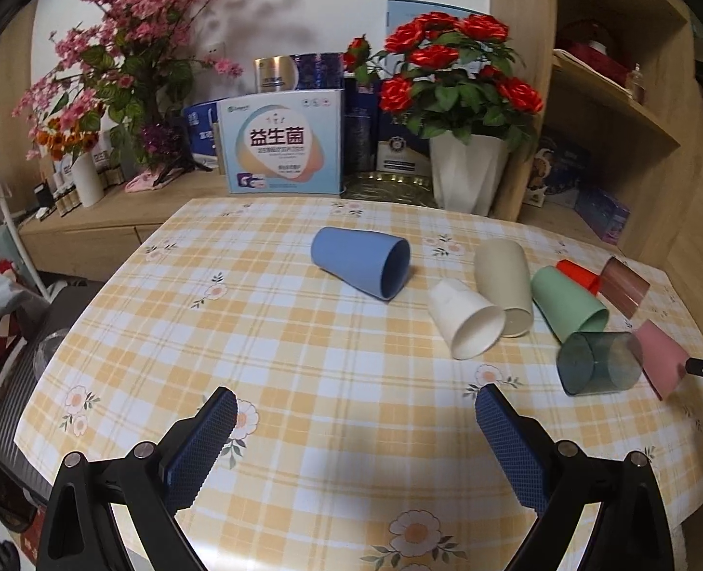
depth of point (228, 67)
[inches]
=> 22.9 in
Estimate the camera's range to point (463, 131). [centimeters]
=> 40.6 cm
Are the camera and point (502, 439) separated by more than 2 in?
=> Yes
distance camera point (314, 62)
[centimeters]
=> 53.9 cm
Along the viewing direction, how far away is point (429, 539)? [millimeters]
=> 150 mm
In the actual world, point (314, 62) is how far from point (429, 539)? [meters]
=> 0.813 m
